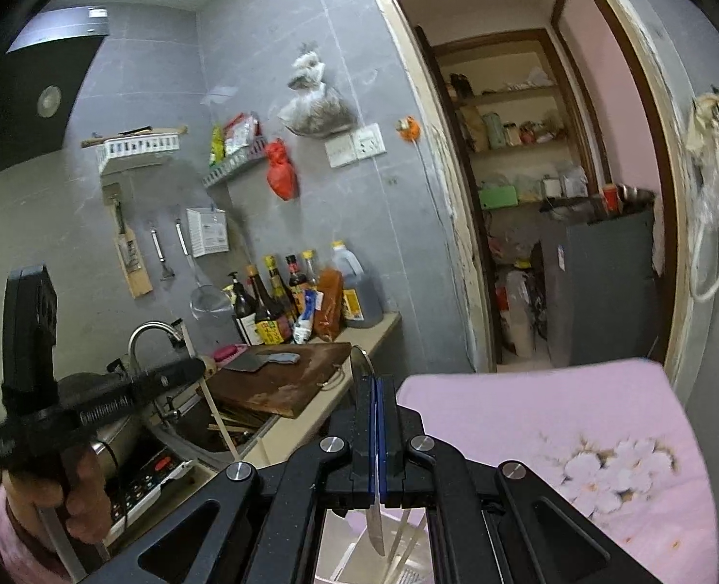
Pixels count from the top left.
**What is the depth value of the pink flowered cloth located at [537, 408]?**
36.8 centimetres.

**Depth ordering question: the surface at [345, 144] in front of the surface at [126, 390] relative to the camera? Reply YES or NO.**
NO.

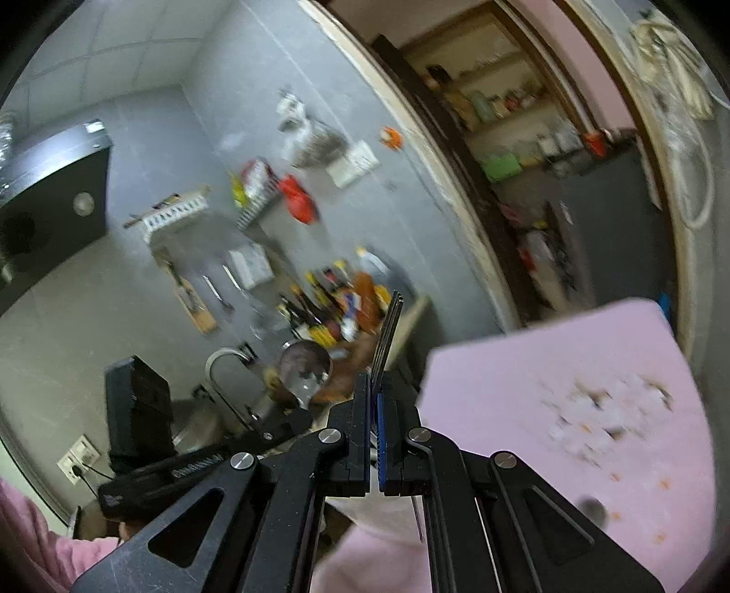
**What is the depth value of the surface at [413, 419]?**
8.8 centimetres.

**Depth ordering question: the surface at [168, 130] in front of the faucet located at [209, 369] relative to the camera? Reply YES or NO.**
NO.

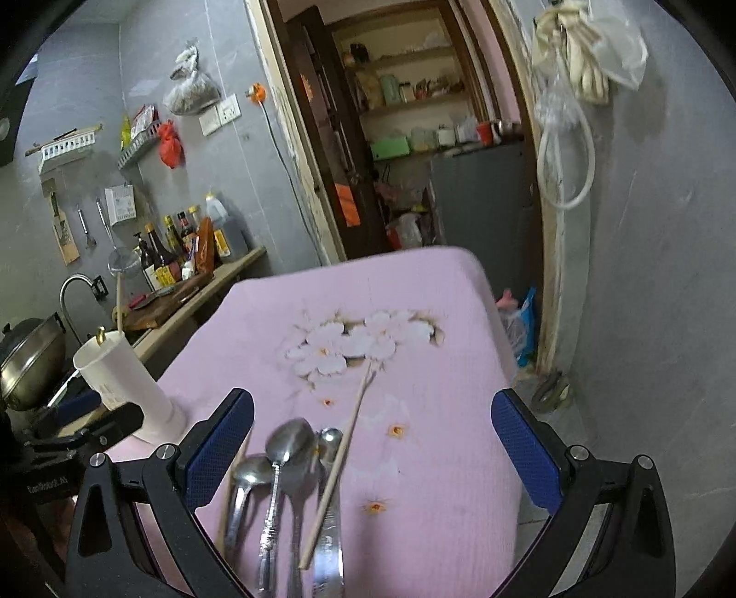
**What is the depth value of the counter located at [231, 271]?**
76.4 centimetres.

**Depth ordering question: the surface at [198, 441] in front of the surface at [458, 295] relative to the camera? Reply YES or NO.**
YES.

